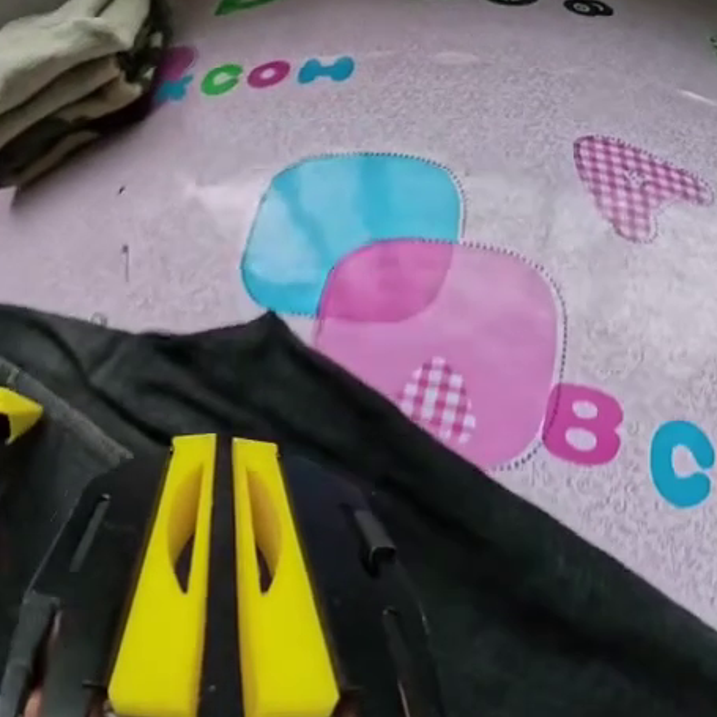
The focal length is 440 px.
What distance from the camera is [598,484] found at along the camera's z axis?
0.254 m

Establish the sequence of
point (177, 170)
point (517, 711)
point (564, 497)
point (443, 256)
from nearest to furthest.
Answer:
point (517, 711) < point (564, 497) < point (443, 256) < point (177, 170)

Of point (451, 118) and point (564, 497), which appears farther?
point (451, 118)

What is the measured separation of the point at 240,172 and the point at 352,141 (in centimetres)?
10.5

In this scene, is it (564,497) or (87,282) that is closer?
(564,497)

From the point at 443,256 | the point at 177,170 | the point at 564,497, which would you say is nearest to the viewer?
the point at 564,497

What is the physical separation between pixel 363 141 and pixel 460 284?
164 millimetres

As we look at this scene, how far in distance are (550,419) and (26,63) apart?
60.8 centimetres

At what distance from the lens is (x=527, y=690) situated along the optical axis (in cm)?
19.5

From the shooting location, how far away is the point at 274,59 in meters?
0.453

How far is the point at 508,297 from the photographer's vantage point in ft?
0.997

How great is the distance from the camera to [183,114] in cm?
44.9

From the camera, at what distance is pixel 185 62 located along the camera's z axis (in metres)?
0.497

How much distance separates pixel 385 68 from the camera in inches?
16.20

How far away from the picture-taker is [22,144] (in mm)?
429

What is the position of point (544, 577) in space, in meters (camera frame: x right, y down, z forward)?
(0.101, 0.105, 0.206)

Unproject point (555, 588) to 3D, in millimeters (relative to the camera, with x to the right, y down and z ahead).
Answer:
(108, 110, 204)

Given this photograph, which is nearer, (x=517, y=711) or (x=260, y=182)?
(x=517, y=711)

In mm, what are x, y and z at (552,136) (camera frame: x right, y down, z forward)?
(171, -186, 350)

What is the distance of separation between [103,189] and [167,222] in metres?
0.129

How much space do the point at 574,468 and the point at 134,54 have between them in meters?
0.613

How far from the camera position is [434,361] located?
0.296 metres

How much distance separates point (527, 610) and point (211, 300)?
1.003ft
